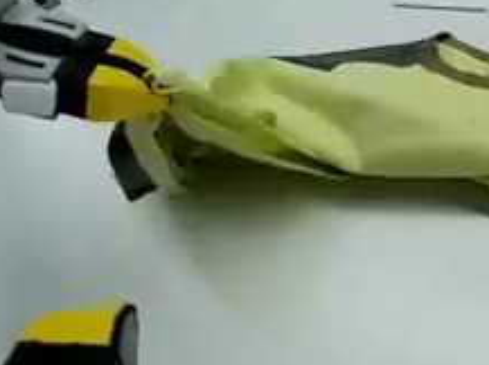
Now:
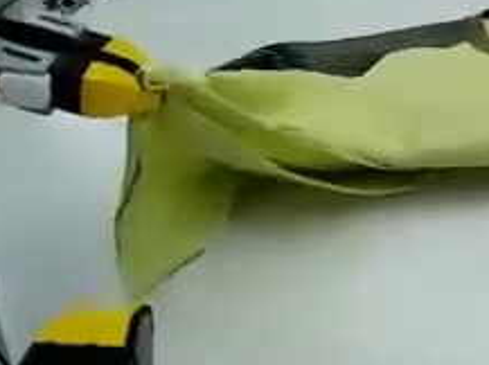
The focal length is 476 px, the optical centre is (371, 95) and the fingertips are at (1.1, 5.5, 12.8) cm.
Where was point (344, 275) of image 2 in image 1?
[303, 284]
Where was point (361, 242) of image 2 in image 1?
[318, 252]
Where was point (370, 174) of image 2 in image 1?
[327, 187]
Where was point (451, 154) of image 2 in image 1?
[402, 168]
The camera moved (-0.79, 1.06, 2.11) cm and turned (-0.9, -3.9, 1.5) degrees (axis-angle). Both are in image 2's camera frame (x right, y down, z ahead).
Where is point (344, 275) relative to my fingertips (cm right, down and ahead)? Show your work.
Same point in image 1: (303, 284)
Lens distortion: too large to triangulate
Depth: about 24.0 cm
Right of the camera: about -1.4 cm
Down from the camera: about 9.6 cm
From the fingertips = (right, down, depth) - fingertips = (-1.4, 9.6, 24.0) - (1.1, 5.5, 12.8) = (-2.5, 4.1, 11.2) cm
Is that point where the fingertips would close? no
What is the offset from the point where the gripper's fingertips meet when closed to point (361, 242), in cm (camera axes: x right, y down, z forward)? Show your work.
Same point in image 1: (318, 252)
Lens distortion: too large to triangulate
Depth: about 25.7 cm
Right of the camera: about -0.6 cm
Down from the camera: about 8.2 cm
From the fingertips = (right, down, depth) - fingertips = (-0.6, 8.2, 25.7) - (1.1, 5.5, 12.8) = (-1.7, 2.7, 12.9) cm
Is that point where the fingertips would close? no
